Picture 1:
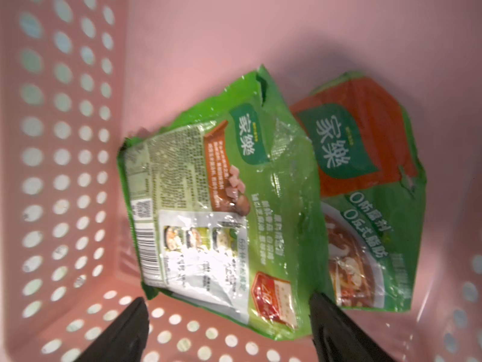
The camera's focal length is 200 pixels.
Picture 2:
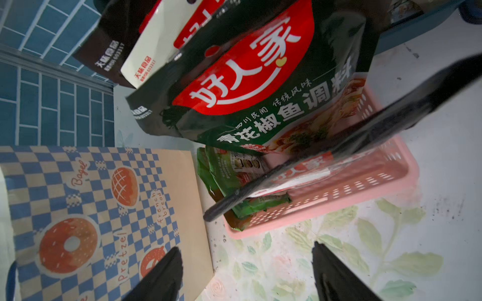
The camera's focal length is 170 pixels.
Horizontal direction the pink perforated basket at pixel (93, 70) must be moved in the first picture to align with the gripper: right.
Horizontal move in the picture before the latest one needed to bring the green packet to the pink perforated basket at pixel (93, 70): left.
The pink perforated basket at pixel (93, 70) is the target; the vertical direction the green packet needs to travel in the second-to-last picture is up.
